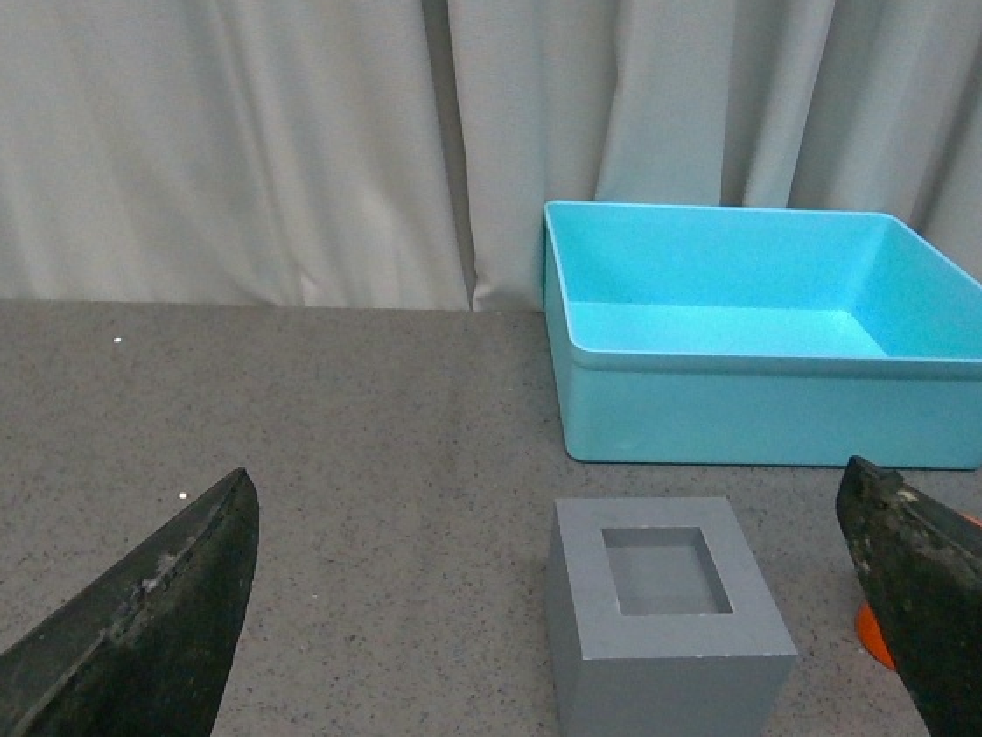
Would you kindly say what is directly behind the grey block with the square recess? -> A light blue open bin is behind the grey block.
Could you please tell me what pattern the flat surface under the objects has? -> Small dark speckles
Tell me whether the square-recess cube located at (666, 646) is left or right of the end effector. -> Confirmed: right.
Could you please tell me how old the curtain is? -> I can't tell its age from a photo
